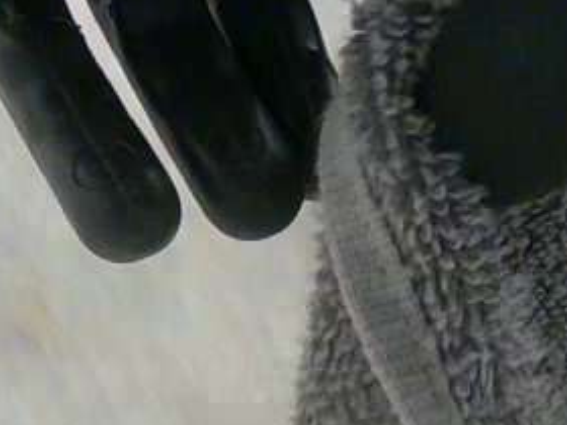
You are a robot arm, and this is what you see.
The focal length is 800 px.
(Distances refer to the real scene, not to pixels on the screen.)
### Determine the distance from the spot at pixel x=197, y=316 to the spot at pixel x=290, y=345.
Taking depth into account, the spot at pixel x=197, y=316 and the spot at pixel x=290, y=345 are 78 mm apart.

### Determine whether the spot at pixel x=290, y=345 is positioned at a distance of less than 400 mm from the camera. Reply YES or NO.
NO

### what depth is the spot at pixel x=102, y=284 at
The spot at pixel x=102, y=284 is at a depth of 639 mm.

